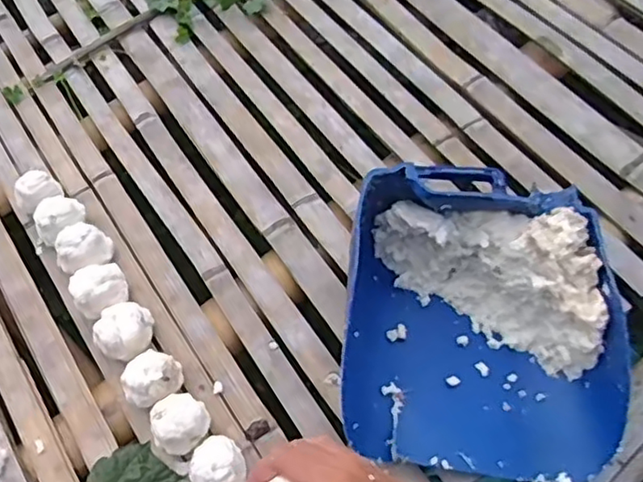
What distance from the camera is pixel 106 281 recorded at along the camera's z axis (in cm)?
79.4

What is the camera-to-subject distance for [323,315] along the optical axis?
0.831 metres

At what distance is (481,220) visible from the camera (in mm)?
790

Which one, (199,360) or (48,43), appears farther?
(48,43)

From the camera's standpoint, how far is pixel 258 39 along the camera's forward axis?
1.050m

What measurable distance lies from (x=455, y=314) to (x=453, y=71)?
0.412 metres

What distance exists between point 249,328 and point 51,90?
55.5 centimetres

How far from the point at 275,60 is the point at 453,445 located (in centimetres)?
65.4

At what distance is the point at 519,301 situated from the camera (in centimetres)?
77.8

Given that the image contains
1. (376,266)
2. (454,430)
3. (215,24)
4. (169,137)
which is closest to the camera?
(454,430)

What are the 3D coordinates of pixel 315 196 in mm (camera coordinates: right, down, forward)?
(-11, -66, 911)

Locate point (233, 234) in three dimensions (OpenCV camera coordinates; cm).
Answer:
(-12.9, -1.0, 88.3)

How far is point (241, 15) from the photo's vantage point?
1.070 m

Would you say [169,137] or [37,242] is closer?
[37,242]

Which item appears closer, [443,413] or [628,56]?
[443,413]

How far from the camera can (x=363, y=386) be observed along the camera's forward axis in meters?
0.752

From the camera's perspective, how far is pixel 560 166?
93.1cm

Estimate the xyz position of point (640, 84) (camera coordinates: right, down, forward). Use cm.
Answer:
(47.4, -23.8, 99.2)

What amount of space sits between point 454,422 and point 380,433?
87 mm

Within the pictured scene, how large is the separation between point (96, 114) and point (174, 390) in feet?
1.645

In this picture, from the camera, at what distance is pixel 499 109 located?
98.1 centimetres

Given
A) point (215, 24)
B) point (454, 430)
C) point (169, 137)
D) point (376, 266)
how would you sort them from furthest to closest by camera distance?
point (215, 24) → point (169, 137) → point (376, 266) → point (454, 430)

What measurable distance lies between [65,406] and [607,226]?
0.761 meters
